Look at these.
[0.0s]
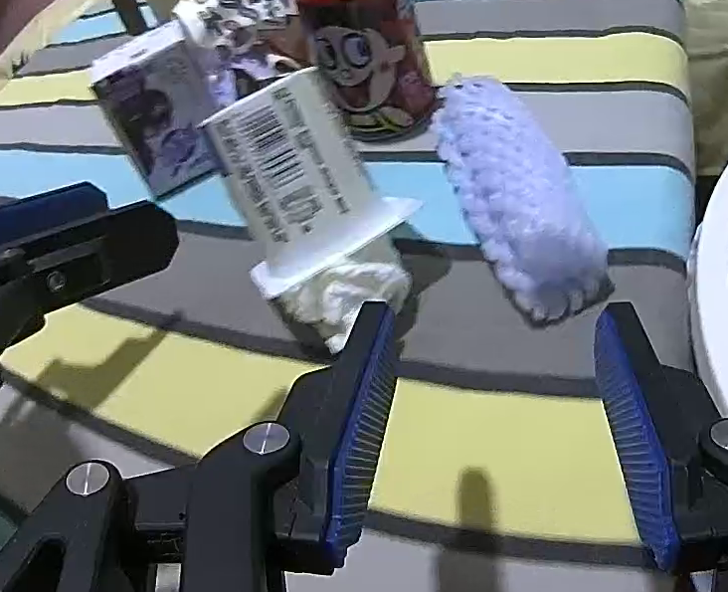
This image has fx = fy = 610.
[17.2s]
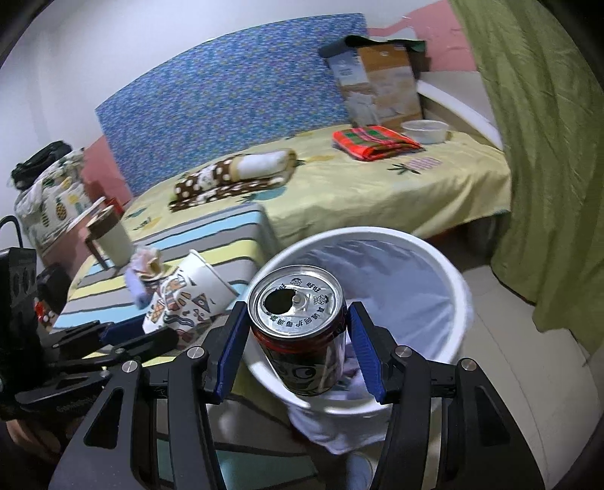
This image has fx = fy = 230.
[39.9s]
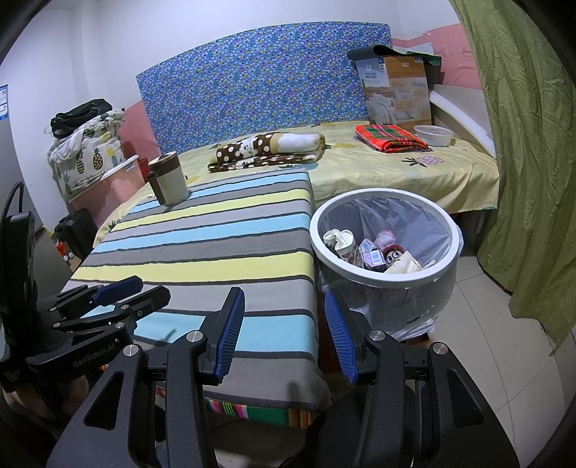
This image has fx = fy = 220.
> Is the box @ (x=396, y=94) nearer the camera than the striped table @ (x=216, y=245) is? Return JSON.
{"value": false}
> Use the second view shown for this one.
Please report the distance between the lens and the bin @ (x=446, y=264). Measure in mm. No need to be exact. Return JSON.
{"value_mm": 220}
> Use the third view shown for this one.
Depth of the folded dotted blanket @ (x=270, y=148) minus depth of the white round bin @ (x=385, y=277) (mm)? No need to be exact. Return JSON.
{"value_mm": 634}
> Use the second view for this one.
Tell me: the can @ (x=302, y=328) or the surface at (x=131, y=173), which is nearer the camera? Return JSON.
{"value": "can @ (x=302, y=328)"}
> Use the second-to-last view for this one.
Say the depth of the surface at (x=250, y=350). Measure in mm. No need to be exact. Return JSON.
{"value_mm": 205}
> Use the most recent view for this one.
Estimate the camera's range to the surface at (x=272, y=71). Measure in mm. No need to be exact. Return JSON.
{"value_mm": 1204}
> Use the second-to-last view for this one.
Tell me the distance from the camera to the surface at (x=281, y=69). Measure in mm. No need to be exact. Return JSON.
{"value_mm": 1104}
